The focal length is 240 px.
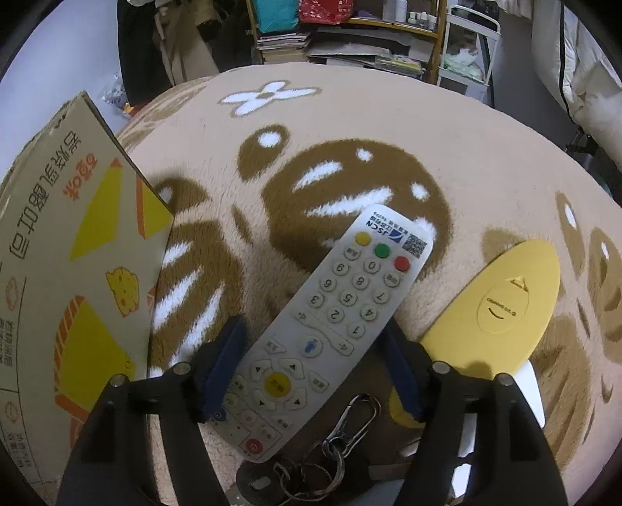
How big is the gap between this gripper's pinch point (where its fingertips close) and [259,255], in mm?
48

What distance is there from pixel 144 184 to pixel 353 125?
0.159 meters

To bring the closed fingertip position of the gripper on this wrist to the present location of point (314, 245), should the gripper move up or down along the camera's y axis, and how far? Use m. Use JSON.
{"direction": "up", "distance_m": 0.044}

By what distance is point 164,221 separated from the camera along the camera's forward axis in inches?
5.30

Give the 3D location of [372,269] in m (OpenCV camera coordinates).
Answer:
(0.030, 0.006, 0.116)

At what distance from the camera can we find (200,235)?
13.8 cm

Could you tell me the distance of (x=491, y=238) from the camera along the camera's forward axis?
0.406ft

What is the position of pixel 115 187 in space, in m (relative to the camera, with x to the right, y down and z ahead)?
(-0.099, -0.035, 0.087)

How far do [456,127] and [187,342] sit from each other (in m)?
0.277

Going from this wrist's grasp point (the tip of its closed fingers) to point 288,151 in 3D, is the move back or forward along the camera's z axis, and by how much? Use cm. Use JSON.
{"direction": "forward", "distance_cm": 3.1}

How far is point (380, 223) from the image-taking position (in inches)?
4.96

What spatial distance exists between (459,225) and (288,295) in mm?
112

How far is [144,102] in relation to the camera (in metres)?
0.629

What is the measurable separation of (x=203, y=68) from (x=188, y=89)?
2.024 feet

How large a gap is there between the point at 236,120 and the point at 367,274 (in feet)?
0.598

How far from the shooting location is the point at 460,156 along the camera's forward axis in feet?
0.510

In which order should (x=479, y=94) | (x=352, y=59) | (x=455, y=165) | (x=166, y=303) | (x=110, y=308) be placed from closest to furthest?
1. (x=110, y=308)
2. (x=166, y=303)
3. (x=455, y=165)
4. (x=352, y=59)
5. (x=479, y=94)

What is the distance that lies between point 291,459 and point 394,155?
0.199 meters

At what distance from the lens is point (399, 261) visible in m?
0.116

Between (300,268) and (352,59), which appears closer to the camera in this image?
(300,268)

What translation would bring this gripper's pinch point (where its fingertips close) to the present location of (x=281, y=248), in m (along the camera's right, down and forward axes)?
(-0.018, -0.042, 0.003)

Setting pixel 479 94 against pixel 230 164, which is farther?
pixel 479 94

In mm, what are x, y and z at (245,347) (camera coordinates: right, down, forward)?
(-33, 44, 109)

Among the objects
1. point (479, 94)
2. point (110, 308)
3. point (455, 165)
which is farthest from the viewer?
point (479, 94)

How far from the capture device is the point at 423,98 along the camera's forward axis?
7.86 inches

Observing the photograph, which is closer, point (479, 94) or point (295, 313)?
point (295, 313)

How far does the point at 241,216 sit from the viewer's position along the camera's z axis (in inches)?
5.54
